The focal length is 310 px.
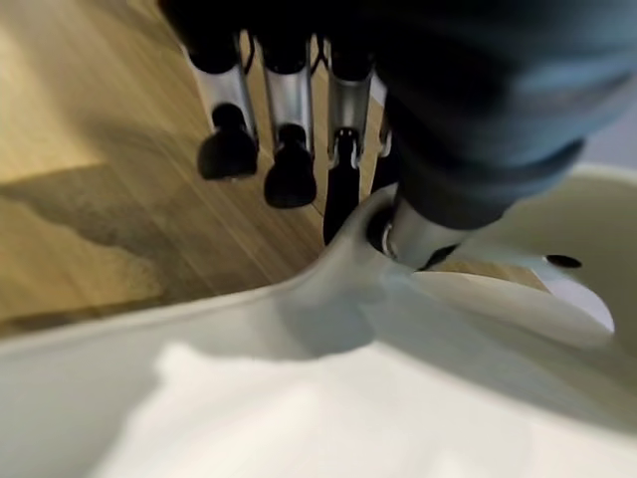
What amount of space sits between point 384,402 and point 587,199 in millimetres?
118

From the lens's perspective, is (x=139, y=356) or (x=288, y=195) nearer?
(x=139, y=356)

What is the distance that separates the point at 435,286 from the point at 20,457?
0.18 metres

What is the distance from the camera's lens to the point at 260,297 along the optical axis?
0.14 meters

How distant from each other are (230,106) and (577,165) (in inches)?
5.43

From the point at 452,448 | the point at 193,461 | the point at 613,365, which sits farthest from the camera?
the point at 613,365

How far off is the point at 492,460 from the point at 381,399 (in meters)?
0.05

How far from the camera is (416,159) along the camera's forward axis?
0.225ft

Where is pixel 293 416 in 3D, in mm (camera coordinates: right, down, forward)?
(-12, 60, 116)

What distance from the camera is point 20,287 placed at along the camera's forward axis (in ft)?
0.51

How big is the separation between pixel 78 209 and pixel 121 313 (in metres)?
0.07

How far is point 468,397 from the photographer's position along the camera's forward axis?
0.440 feet

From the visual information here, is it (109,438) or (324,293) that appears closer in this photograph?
(109,438)

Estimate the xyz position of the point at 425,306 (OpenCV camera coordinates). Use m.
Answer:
(0.052, 0.026, 0.160)

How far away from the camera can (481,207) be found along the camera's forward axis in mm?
71

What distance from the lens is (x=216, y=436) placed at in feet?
0.36

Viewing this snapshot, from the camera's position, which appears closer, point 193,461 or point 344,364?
point 193,461

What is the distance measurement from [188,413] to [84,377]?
0.04 m

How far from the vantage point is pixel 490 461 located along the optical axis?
4.96 inches

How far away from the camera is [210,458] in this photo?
0.11m

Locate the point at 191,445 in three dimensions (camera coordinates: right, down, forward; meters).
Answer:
(-0.046, 0.065, 0.107)

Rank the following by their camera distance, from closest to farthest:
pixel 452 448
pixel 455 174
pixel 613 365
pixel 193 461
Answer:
pixel 455 174 → pixel 193 461 → pixel 452 448 → pixel 613 365

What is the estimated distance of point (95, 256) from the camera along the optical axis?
0.18 meters
